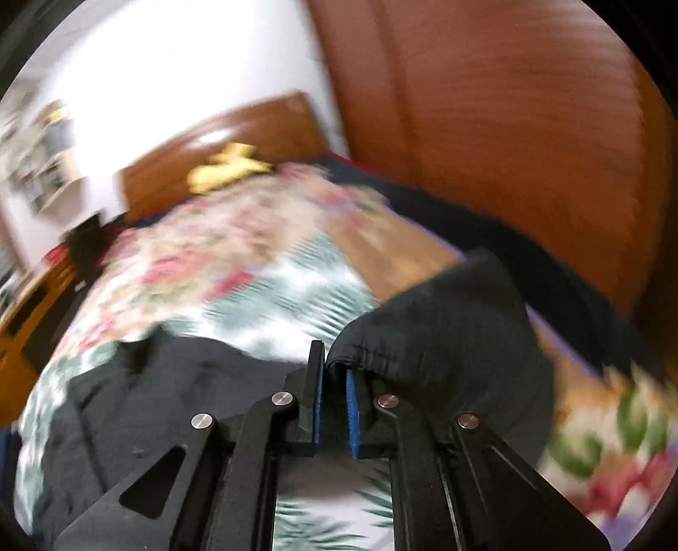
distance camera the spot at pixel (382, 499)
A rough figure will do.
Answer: Roughly 16 centimetres.
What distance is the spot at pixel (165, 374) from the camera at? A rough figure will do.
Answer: Roughly 35 centimetres.
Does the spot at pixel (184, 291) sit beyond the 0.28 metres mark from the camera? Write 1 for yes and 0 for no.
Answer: 1
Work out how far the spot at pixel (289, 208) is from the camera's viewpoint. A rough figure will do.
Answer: Roughly 74 centimetres.
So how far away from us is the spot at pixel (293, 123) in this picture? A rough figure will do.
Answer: Roughly 147 centimetres.
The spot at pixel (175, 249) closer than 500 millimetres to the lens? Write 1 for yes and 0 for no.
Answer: 0
